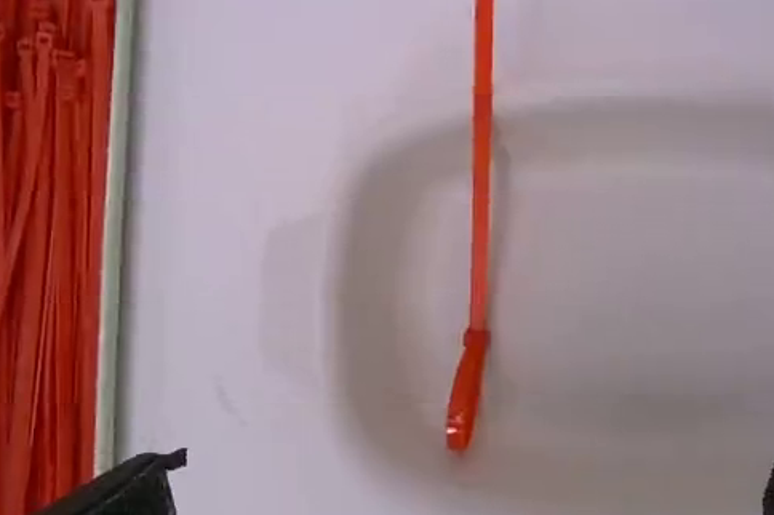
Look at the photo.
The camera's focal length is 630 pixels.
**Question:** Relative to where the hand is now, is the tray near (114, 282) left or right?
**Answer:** Left

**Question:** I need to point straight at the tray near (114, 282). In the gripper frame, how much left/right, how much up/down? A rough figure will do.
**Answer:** Left 17 centimeters, down 6 centimeters

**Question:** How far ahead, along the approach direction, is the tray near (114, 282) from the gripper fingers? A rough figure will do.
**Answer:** 18 centimeters

